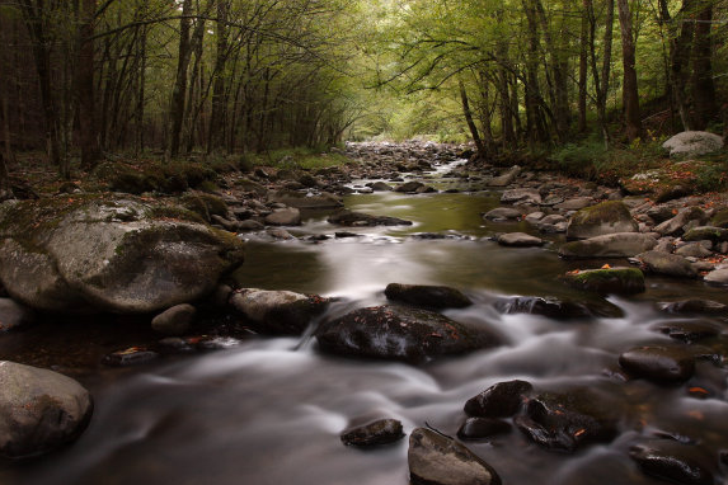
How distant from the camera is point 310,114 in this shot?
31.8m

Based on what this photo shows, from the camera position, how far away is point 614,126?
1668 centimetres

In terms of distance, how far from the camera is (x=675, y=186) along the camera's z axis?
8.83 metres

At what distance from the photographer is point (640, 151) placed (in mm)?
11421

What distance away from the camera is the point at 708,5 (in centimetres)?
859

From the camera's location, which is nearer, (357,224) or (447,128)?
(357,224)

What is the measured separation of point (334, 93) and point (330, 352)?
23.2 m

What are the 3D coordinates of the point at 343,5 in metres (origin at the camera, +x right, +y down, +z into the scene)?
(-0.76, -8.75, 16.66)

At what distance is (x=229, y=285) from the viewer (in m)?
5.28

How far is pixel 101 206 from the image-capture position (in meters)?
4.76

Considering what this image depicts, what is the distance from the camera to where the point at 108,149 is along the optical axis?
17.9 meters

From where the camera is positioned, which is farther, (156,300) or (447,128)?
(447,128)

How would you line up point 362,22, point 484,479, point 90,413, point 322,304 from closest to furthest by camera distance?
point 484,479, point 90,413, point 322,304, point 362,22

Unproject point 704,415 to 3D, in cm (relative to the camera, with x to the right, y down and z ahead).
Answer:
(221, 113, 293)

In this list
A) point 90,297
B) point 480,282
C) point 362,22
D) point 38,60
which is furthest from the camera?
point 362,22

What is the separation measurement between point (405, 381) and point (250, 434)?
1.27 meters

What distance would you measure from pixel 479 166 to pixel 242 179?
14493mm

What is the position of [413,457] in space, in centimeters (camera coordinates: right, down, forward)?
(28, 121, 250)

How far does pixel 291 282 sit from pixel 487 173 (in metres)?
17.1

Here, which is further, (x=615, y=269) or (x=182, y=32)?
(x=182, y=32)

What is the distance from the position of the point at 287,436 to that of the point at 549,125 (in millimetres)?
21127

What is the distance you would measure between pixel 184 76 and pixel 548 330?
11.4 metres

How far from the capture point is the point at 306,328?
14.9 ft
